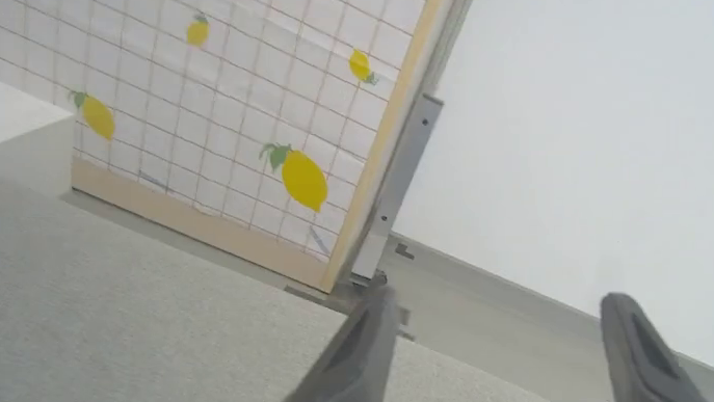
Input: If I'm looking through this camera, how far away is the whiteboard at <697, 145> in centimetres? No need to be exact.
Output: 87
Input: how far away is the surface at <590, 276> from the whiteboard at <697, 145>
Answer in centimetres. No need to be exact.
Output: 34
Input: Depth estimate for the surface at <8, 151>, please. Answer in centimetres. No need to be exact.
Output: 87
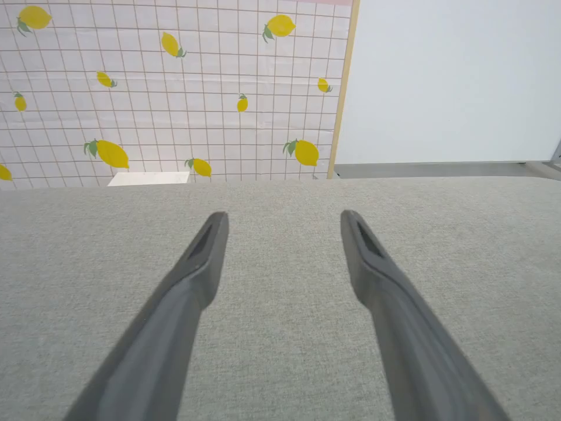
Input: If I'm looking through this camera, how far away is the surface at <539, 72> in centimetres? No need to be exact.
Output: 110
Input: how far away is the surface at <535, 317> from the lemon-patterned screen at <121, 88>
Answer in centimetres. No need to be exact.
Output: 91
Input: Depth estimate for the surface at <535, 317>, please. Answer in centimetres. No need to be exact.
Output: 23
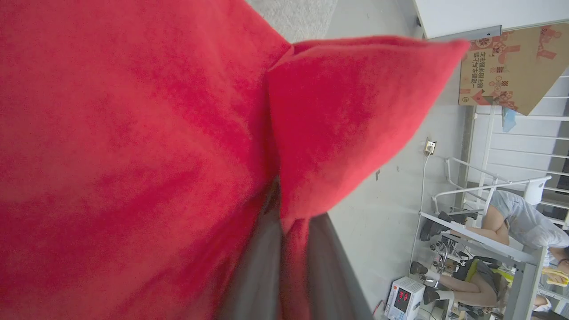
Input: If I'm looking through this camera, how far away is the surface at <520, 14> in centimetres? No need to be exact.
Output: 82
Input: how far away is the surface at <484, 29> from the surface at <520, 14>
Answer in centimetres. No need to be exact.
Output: 14
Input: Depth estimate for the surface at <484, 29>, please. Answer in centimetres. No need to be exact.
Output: 95
